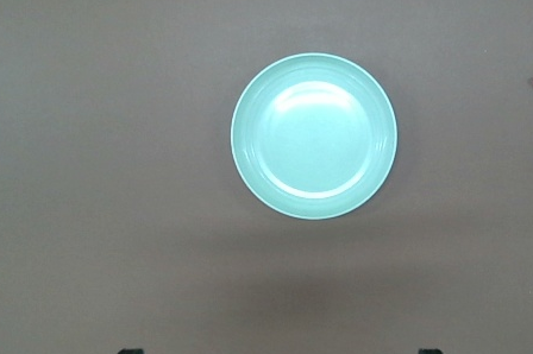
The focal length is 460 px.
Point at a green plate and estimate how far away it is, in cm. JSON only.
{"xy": [314, 132], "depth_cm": 56.4}
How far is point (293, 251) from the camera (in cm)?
58.8
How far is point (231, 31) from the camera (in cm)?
55.7
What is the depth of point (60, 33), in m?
0.562
